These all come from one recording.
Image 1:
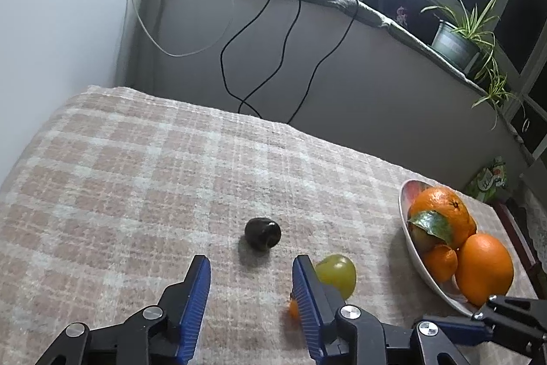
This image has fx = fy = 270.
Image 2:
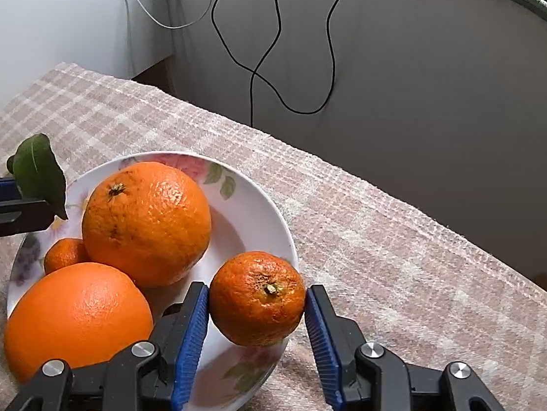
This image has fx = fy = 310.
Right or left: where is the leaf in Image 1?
right
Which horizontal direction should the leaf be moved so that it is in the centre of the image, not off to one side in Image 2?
right
